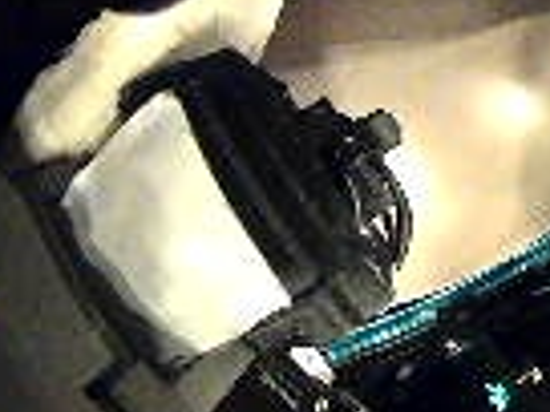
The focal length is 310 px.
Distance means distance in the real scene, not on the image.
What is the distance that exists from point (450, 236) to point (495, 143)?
0.07 m

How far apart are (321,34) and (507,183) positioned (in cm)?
15.6

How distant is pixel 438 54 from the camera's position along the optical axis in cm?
12.4

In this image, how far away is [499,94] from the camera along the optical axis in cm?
13.4

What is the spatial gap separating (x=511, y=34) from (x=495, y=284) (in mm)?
301

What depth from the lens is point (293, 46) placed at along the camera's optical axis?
0.12 meters

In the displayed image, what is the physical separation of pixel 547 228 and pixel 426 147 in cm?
15.7

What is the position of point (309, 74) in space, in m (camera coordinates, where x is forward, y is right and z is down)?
(0.131, 0.013, -0.058)

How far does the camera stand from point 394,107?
0.14 meters

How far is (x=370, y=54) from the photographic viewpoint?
12.6 centimetres

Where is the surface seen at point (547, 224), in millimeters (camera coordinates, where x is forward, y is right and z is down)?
(186, 217, 27)

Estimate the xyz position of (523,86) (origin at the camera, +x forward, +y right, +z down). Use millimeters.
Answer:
(131, 144, -69)

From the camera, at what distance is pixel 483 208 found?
171mm

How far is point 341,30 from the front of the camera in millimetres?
121

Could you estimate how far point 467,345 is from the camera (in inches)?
10.92

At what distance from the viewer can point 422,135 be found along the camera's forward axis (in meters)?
0.15

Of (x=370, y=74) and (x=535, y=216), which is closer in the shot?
(x=370, y=74)

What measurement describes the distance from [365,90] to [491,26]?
0.268ft

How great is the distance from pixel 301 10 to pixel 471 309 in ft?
1.19

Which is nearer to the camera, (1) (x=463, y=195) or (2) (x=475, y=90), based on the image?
(2) (x=475, y=90)
